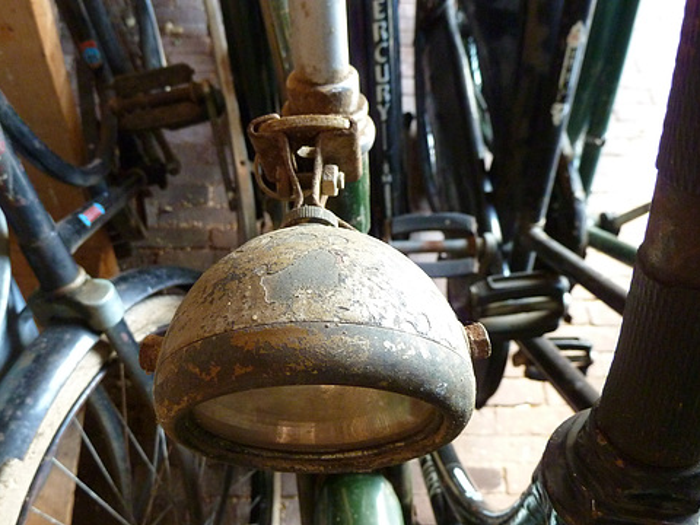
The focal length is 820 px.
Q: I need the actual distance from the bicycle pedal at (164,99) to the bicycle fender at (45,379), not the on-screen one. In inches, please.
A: 11.8in
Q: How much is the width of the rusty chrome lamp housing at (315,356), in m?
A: 0.112m
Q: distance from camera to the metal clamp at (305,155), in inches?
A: 14.1in
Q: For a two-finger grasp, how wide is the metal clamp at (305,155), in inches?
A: 1.8in
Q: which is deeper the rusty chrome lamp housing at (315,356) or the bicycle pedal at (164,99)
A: the bicycle pedal
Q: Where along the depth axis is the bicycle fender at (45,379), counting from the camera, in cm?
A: 55.0cm
